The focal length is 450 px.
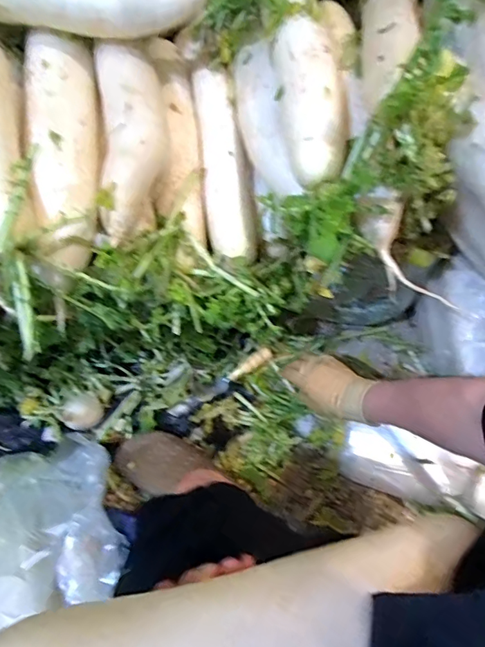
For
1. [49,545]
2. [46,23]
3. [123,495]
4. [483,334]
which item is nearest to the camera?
[49,545]

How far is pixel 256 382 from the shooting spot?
31.14 inches

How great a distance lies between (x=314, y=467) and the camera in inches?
30.36

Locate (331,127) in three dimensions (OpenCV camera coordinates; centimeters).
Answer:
(8.6, -19.0, 44.1)

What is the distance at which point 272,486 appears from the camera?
2.486ft

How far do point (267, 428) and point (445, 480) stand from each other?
291 mm

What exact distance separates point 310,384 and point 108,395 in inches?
14.49

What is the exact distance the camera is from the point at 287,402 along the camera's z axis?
2.598 feet

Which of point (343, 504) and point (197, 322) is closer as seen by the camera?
point (197, 322)

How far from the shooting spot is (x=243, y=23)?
0.556 meters

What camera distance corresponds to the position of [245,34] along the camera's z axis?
1.791 feet

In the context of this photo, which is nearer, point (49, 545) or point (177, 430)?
point (49, 545)

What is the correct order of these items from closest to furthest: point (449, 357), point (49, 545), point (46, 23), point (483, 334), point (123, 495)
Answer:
1. point (49, 545)
2. point (46, 23)
3. point (483, 334)
4. point (449, 357)
5. point (123, 495)

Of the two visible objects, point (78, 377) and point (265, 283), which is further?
point (78, 377)

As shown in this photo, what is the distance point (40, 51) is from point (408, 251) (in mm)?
493

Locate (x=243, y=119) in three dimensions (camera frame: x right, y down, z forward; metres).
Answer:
(0.001, -0.241, 0.537)

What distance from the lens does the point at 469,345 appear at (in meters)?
0.638

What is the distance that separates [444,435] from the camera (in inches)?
18.83

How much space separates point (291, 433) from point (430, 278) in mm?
343

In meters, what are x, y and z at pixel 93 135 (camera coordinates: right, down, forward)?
(-0.170, -0.215, 0.520)

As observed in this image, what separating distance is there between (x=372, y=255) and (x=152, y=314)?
0.868 feet

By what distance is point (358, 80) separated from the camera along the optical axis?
0.496 metres

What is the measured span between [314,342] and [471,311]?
271 mm
